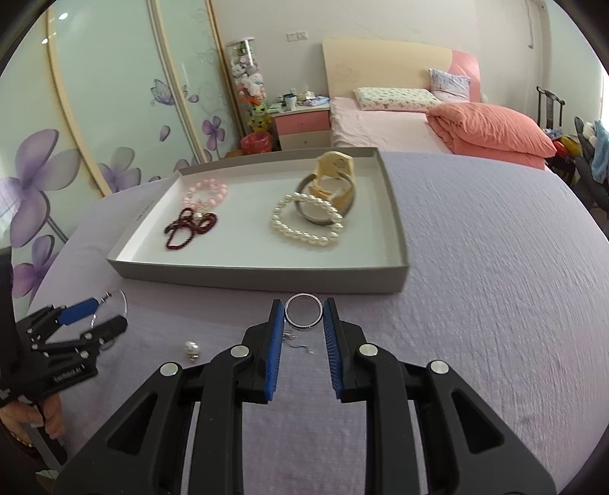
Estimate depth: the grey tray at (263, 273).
Approx. 173 mm.

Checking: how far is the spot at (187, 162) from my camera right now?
Approx. 1312 mm.

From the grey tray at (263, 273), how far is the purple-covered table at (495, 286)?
Approx. 205 mm.

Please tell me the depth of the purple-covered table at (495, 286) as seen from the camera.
Approx. 158 mm.

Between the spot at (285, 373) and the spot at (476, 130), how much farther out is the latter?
Approx. 609 mm.

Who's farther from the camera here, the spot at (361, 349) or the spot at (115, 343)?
The spot at (115, 343).

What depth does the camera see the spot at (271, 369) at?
Approx. 73 mm.

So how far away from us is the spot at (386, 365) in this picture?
Approx. 69 mm.

